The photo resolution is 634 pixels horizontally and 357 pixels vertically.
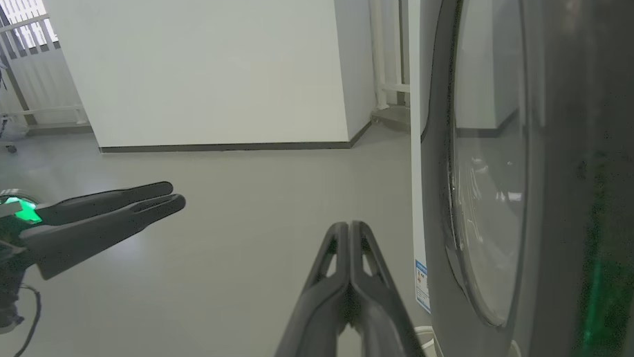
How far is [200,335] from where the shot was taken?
2.348 feet

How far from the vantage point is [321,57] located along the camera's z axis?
151.6 cm

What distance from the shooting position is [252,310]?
2.482ft

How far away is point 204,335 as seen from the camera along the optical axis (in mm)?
714

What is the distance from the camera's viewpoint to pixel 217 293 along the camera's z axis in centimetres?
82.6

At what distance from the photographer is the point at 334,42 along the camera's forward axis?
148.6 centimetres

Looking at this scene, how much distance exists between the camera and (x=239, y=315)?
74.9cm
